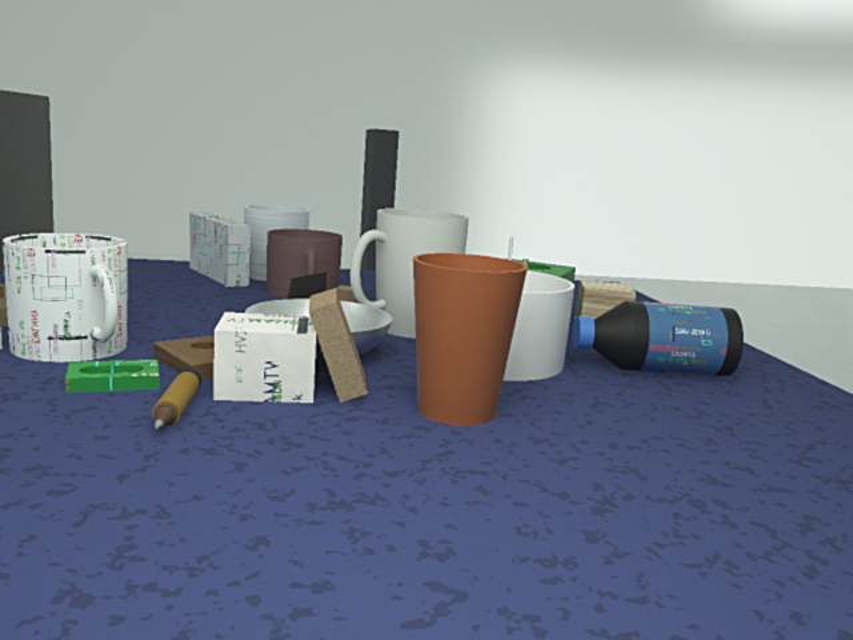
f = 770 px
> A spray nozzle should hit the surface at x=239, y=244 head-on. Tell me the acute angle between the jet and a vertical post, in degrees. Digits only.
90
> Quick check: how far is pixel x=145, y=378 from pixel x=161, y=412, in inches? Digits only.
3.5
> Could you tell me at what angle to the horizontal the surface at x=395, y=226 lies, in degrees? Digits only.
90
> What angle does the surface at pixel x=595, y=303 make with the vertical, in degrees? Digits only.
0
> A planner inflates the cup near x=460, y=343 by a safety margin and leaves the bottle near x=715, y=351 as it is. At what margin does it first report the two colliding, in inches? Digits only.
5.7
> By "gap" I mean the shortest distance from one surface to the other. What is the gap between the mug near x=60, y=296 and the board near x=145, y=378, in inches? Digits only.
1.0
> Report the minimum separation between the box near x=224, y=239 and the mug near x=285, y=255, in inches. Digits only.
1.1
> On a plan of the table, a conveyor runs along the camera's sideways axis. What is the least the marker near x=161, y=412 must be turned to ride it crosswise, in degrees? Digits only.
6
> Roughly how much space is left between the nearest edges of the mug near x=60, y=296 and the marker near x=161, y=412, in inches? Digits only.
3.2
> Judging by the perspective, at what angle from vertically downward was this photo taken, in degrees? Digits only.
77
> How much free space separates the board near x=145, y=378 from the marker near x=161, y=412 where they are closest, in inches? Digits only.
0.5
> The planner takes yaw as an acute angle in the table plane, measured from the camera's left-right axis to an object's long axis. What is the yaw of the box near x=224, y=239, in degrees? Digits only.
54
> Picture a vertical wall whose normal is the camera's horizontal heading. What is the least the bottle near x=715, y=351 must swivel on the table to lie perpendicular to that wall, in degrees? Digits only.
87
